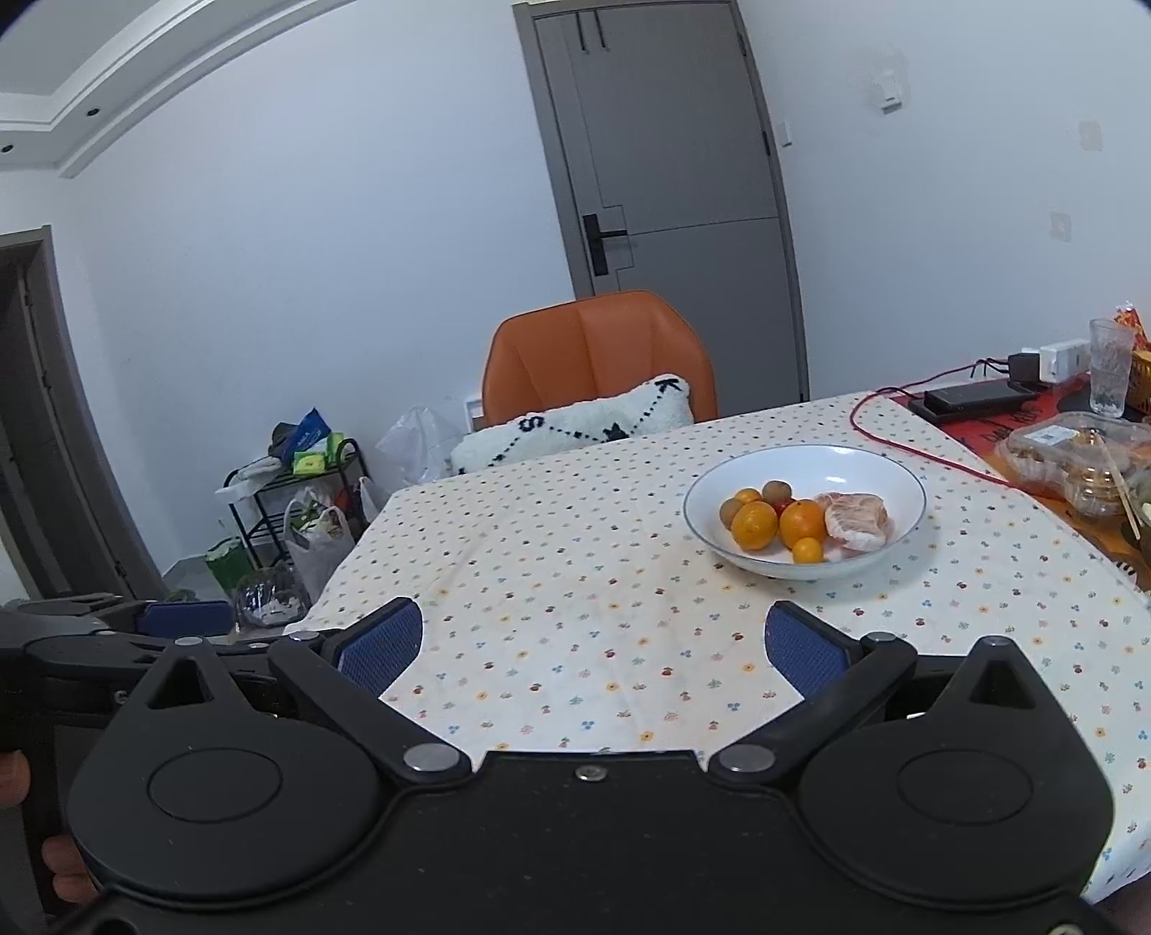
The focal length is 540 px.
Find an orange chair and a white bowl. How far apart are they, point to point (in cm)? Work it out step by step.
Orange chair: pixel (598, 353), depth ≈ 115.0 cm
White bowl: pixel (893, 472), depth ≈ 43.3 cm
Difference across the image ≈ 36.8 cm
Depth difference = 115.0 - 43.3 = 71.7 cm
Straight-line distance = √(difference across the image² + depth difference²) = √(36.8² + 71.7²) = 80.6 cm
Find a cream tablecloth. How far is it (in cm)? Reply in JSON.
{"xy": [562, 576], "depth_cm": 46.4}
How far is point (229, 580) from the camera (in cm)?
191.8
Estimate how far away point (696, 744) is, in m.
0.274
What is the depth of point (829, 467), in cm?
49.2
